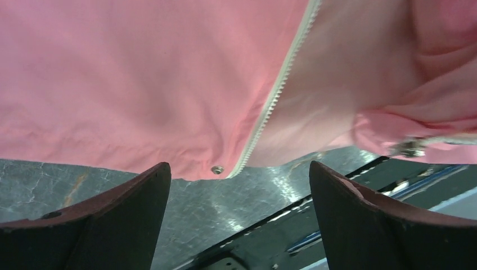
* **the silver snap at column 217, row 169 left-right relation to gripper:** Left
* **sensor-to-silver snap at column 217, row 169 distance:** 21.6 centimetres
